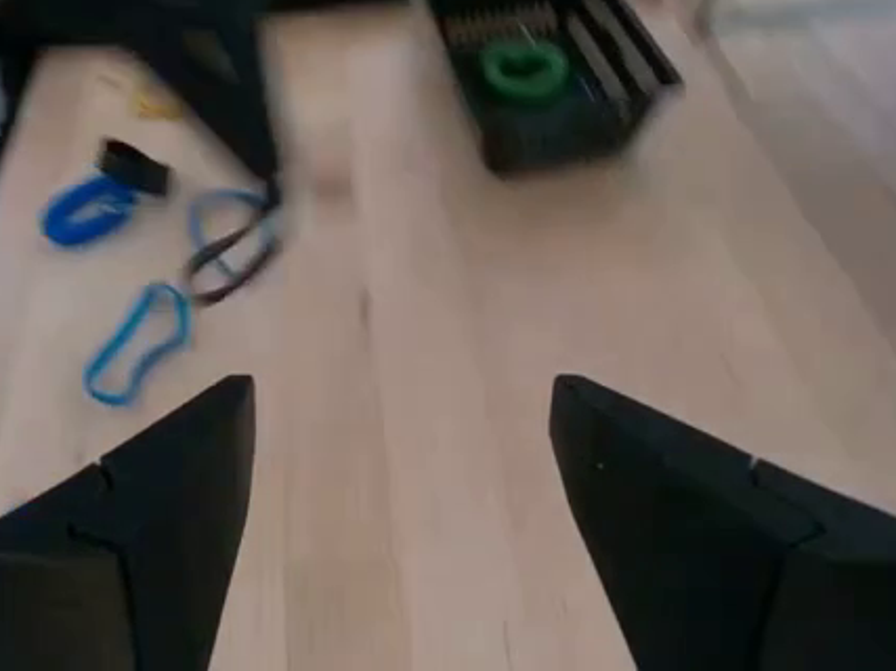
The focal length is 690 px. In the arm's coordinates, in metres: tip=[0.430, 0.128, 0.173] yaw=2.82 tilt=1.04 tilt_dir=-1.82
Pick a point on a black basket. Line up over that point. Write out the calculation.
Black basket: pixel (563, 9)
Spot straight below the gripper: (439, 650)
Offset right in the image ≈ 0.115 m
Offset up in the image ≈ 0.388 m
Image right, in the arm's axes = (cos(yaw), sin(yaw)) = (cos(2.82), sin(2.82)) = (-0.949, 0.316)
Image up, in the arm's axes = (-sin(yaw), cos(yaw)) = (-0.316, -0.949)
Move = offset right × image right + offset up × image up = 0.115 × (-0.949, 0.316) + 0.388 × (-0.316, -0.949) = (-0.232, -0.332) m
Target = tip + move = (0.430, 0.128) + (-0.232, -0.332) = (0.198, -0.204) m
Distance to move = √((-0.232)² + (-0.332)²) = 0.405 m
Lined up to begin with (within 0.02 m)? 0.405 ≥ 0.02, so no
